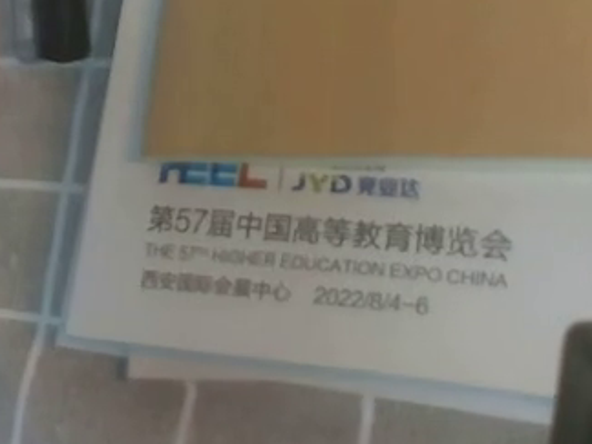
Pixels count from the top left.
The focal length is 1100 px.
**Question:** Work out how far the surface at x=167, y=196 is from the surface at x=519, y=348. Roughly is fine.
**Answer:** about 4 inches

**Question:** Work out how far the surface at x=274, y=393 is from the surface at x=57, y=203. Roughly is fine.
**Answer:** about 3 inches

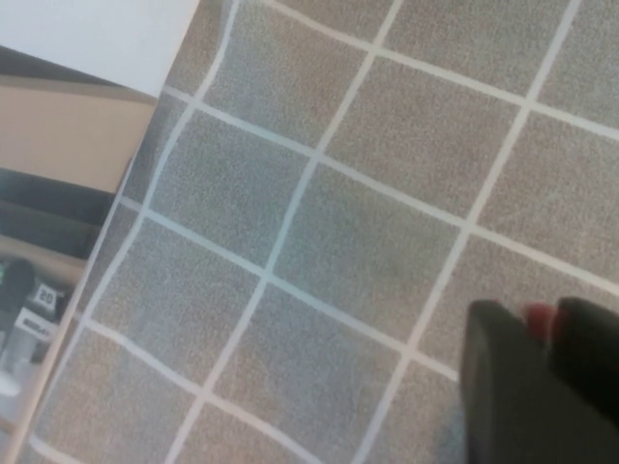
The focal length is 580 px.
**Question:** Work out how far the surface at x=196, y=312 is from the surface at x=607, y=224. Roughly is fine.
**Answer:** about 5 inches

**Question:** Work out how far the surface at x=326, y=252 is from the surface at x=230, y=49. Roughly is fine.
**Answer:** about 3 inches

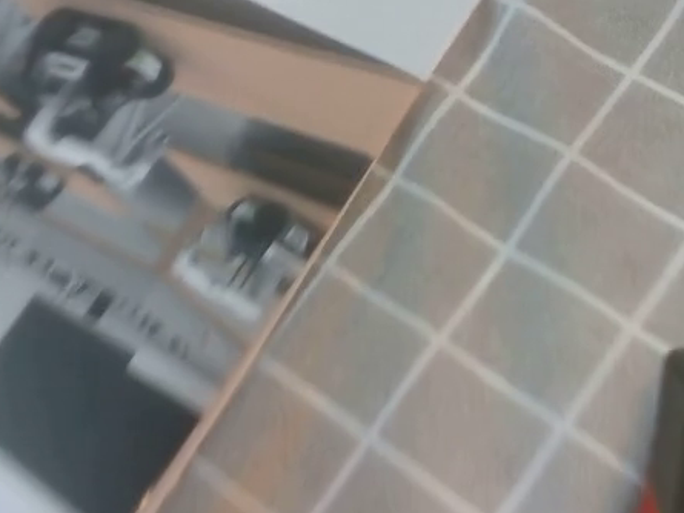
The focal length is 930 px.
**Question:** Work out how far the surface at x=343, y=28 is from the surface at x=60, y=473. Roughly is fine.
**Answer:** about 7 inches

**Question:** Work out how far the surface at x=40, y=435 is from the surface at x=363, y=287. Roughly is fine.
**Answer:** about 5 inches

